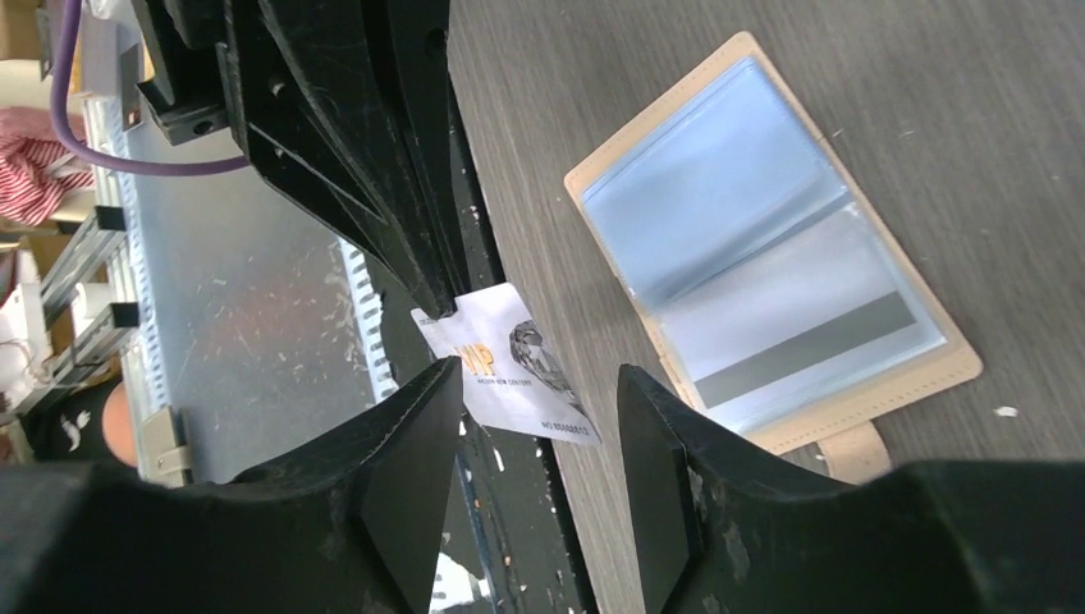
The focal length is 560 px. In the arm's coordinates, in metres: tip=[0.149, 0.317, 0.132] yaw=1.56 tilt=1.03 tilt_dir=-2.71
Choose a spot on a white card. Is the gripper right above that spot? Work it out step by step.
White card: pixel (521, 399)
Spot straight below the gripper: (560, 367)
Gap right in the picture ≈ -0.025 m
Gap up in the picture ≈ -0.013 m
Picture right, in the arm's axes = (cos(yaw), sin(yaw)) = (cos(1.56), sin(1.56)) = (0.011, 1.000)
Picture up, in the arm's axes = (-sin(yaw), cos(yaw)) = (-1.000, 0.011)
Move = gap right × picture right + gap up × picture up = -0.025 × (0.011, 1.000) + (-0.013) × (-1.000, 0.011) = (0.013, -0.025) m
Goal = tip + move = (0.149, 0.317) + (0.013, -0.025) = (0.162, 0.292) m
Length of the move = √(0.013² + (-0.025)²) = 0.028 m
Lined up (within 0.02 m)? 0.028 ≥ 0.02, so no
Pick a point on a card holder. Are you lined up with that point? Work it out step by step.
Card holder: pixel (804, 333)
Spot straight below the gripper: (560, 367)
Gap right in the picture ≈ 0.047 m
Gap up in the picture ≈ 0.009 m
Picture right, in the arm's axes = (cos(yaw), sin(yaw)) = (cos(1.56), sin(1.56)) = (0.011, 1.000)
Picture up, in the arm's axes = (-sin(yaw), cos(yaw)) = (-1.000, 0.011)
Move = gap right × picture right + gap up × picture up = 0.047 × (0.011, 1.000) + 0.009 × (-1.000, 0.011) = (-0.008, 0.047) m
Goal = tip + move = (0.149, 0.317) + (-0.008, 0.047) = (0.141, 0.364) m
Length of the move = √((-0.008)² + 0.047²) = 0.048 m
Lined up (within 0.02 m)? 0.048 ≥ 0.02, so no
